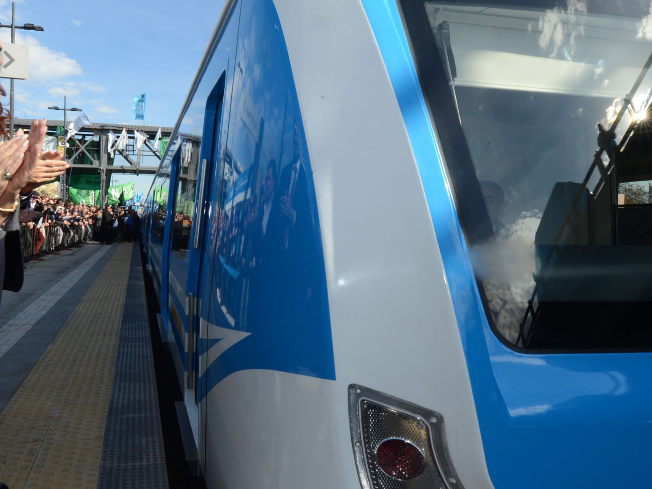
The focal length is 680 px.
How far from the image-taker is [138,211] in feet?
145

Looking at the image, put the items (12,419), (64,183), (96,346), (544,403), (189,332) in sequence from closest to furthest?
(544,403) → (189,332) → (12,419) → (96,346) → (64,183)

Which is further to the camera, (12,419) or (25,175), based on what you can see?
(12,419)

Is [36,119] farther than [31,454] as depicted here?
No

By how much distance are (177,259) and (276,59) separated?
8.96 feet

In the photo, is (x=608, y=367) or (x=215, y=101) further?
(x=215, y=101)

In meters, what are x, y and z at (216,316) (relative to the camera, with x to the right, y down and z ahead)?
(-0.35, 0.23, 2.14)

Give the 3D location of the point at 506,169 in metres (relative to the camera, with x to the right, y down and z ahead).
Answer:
(0.41, -0.17, 1.55)

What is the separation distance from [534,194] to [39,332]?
20.3 feet

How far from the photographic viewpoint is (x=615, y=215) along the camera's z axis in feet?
5.19

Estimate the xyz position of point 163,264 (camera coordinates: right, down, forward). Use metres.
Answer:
(-1.43, 0.18, 5.94)

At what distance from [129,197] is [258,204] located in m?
58.5

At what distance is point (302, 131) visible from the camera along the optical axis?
159 centimetres

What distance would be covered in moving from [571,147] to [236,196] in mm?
934

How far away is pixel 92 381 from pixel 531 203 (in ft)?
13.6

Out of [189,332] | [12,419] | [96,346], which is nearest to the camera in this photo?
[189,332]

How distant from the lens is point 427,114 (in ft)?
4.89

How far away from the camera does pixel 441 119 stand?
151 cm

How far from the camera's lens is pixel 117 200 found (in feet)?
171

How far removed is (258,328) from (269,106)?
0.59 meters

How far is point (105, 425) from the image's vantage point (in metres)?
3.88

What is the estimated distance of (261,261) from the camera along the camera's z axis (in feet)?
5.56

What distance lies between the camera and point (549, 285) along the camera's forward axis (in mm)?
1421
